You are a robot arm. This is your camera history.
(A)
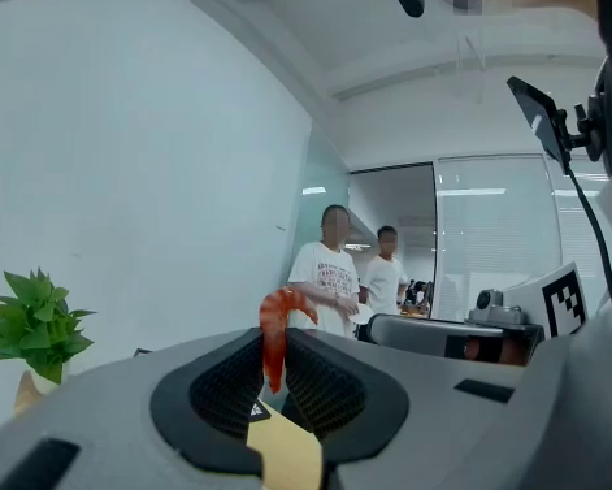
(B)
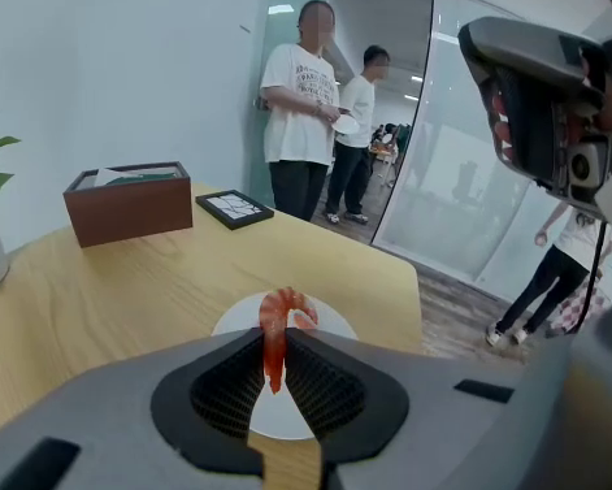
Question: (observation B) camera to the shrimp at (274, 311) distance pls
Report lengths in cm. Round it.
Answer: ~12 cm

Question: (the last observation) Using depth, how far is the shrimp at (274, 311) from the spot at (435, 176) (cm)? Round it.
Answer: ~172 cm

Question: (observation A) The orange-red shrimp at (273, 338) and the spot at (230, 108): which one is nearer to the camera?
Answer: the orange-red shrimp at (273, 338)

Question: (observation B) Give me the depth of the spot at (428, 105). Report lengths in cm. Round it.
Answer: ~121 cm

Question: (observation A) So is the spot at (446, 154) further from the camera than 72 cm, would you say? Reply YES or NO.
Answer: YES

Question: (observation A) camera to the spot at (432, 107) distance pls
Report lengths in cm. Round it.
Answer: ~172 cm

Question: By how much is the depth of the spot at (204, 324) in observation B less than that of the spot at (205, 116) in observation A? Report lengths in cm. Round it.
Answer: 59 cm

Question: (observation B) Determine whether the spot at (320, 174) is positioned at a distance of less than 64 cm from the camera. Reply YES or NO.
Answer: NO

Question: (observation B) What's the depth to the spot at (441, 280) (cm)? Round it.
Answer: ~149 cm

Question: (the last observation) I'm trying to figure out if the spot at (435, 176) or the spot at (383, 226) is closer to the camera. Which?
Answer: the spot at (435, 176)

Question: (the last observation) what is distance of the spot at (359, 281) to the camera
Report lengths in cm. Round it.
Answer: ~30 cm

